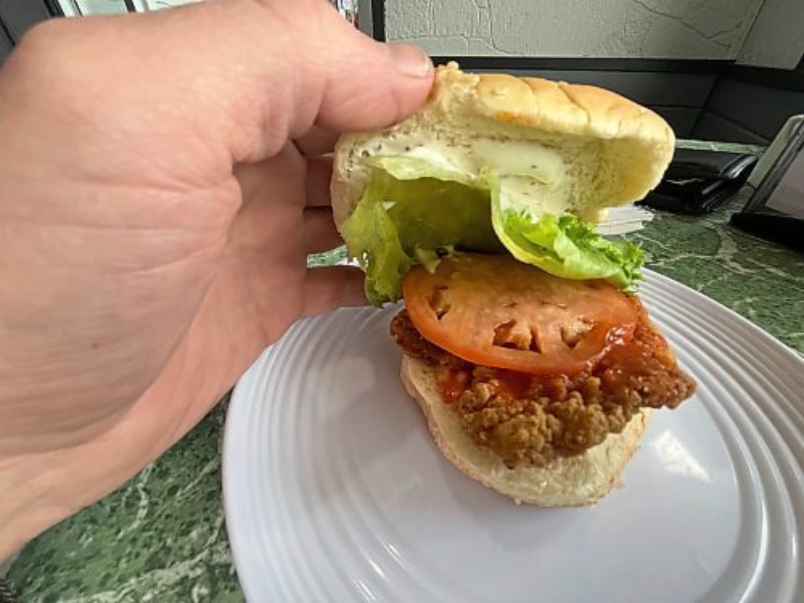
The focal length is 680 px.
Operator: What's the actual width across the sandwich seen at (515, 275)? I need it in meters.
Robot: approx. 0.088 m
Operator: Given the green lettuce leaf seen at (467, 224) and the tomato slice, return the one farther from the camera.
Robot: the green lettuce leaf
Operator: Checking: how far is the tomato slice seen at (516, 314) from the toasted bun seen at (528, 114)? I need it in meters.
Robot: approx. 0.063 m
